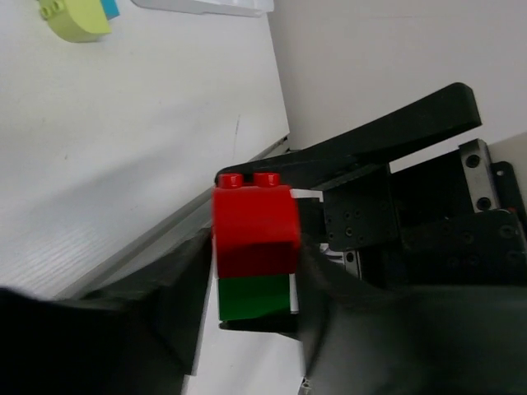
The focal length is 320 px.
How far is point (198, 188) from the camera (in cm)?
47.0
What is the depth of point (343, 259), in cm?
20.2
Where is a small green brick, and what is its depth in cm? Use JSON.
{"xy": [245, 298], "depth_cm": 12.8}
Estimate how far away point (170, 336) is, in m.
0.083
